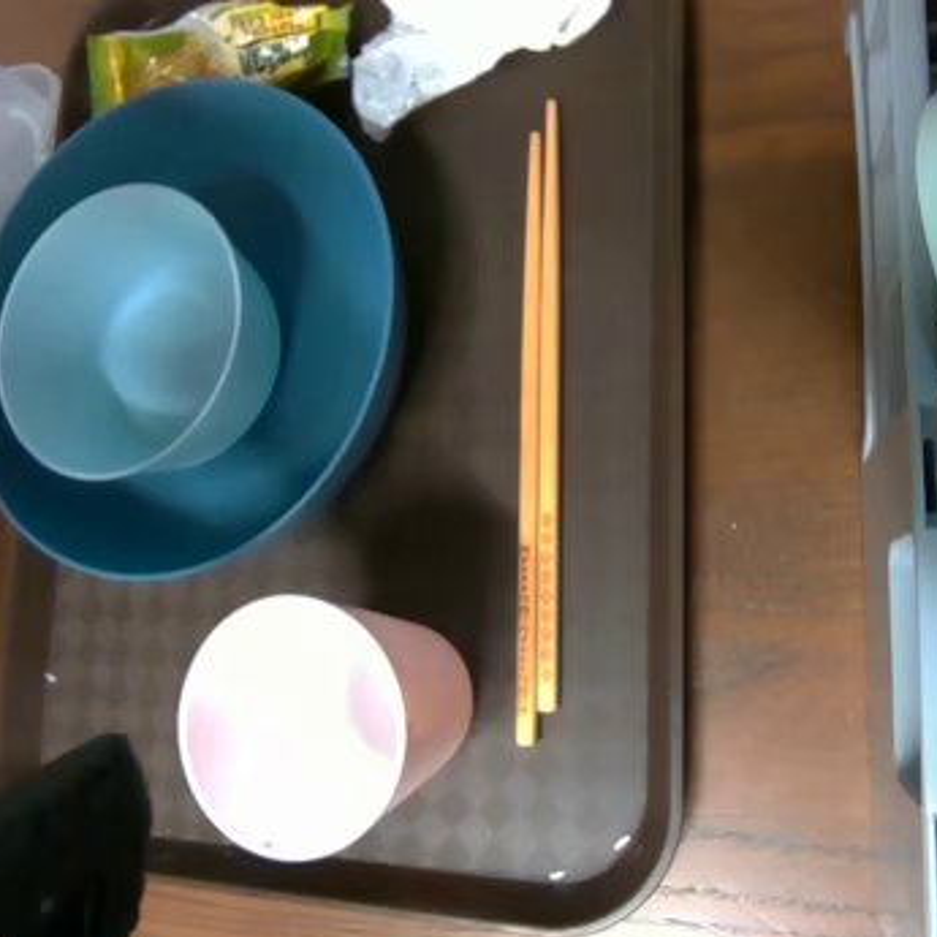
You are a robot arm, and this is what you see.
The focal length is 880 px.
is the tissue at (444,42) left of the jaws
yes
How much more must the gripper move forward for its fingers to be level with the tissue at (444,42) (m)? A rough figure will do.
0.33 m
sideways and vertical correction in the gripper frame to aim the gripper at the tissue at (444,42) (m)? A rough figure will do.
0.05 m left, then 0.09 m up
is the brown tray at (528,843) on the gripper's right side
no
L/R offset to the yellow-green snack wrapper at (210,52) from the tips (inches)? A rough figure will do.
6 in left
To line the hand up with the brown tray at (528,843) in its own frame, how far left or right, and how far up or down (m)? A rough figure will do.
0.01 m left, then 0.18 m down
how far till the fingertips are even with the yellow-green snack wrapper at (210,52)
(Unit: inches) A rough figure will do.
14 in
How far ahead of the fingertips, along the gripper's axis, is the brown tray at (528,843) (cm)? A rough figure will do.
17 cm
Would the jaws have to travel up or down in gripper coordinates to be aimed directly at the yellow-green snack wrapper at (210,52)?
up
